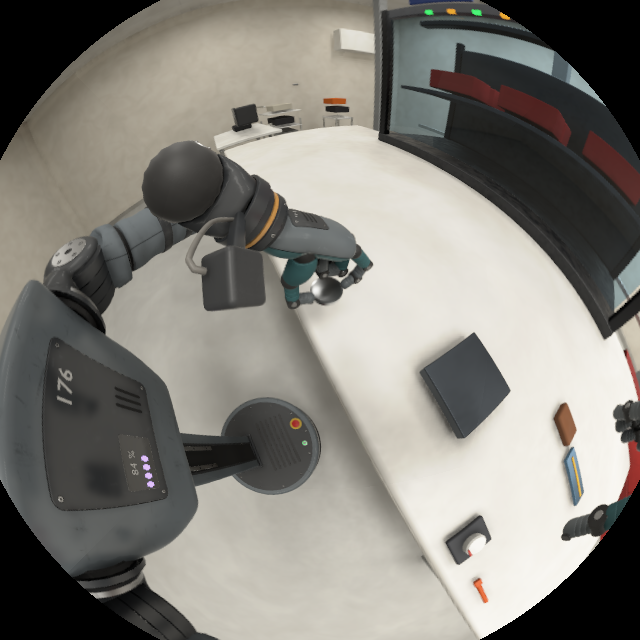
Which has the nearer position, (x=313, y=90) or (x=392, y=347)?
(x=392, y=347)

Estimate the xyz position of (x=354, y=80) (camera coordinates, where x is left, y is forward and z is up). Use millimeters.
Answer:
(-747, 2515, 5185)

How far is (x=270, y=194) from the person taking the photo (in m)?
0.14

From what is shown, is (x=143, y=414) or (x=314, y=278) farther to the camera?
(x=314, y=278)

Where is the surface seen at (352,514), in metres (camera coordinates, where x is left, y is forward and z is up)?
(-0.161, 0.751, -0.963)

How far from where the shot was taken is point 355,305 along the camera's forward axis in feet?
1.38

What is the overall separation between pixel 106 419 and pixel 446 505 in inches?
18.19

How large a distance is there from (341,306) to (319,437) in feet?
2.42

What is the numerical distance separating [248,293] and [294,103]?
5122 millimetres

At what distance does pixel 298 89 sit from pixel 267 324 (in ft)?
15.56

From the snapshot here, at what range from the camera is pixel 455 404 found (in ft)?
0.90

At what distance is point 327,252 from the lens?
0.647 ft

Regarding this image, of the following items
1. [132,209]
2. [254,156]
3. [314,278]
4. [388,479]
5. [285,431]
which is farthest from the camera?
[132,209]

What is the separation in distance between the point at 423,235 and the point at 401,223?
0.07 meters

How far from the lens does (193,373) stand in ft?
3.84

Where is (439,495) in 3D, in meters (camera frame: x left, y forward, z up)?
(-0.197, 0.232, -0.289)

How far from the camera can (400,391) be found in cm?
33.1

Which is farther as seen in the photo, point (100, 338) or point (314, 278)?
point (314, 278)

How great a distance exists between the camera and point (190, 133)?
2427 mm

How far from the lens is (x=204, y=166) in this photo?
0.320 feet

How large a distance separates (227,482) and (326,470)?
1.784 feet

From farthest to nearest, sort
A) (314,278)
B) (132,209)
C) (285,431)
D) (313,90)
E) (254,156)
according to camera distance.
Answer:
(132,209)
(313,90)
(254,156)
(285,431)
(314,278)

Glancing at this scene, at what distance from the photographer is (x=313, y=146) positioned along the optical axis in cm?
99.8
